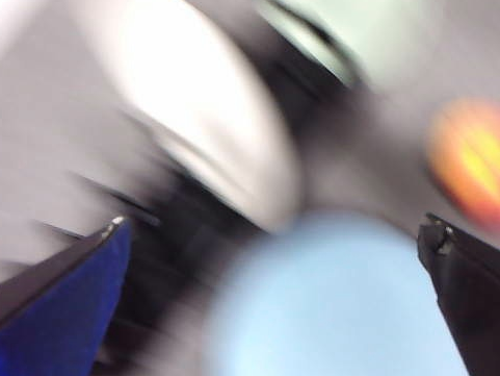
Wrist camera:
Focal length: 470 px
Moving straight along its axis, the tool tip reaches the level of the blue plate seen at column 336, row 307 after 172 millimetres.
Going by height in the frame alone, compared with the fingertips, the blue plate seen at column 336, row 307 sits lower.
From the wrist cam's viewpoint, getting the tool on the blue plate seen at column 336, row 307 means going down.
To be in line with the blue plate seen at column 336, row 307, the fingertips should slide 45 millimetres to the right.
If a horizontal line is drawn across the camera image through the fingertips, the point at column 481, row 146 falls above it.
